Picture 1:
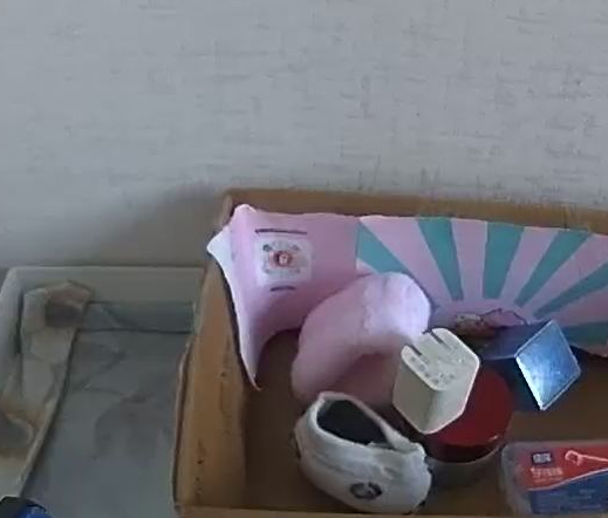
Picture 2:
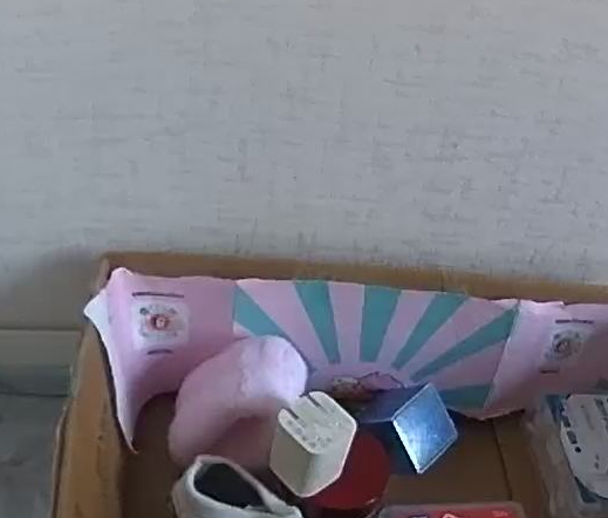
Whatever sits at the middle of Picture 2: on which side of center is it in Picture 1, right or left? Right
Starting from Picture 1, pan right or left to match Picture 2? Right
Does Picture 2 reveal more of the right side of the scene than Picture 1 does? Yes
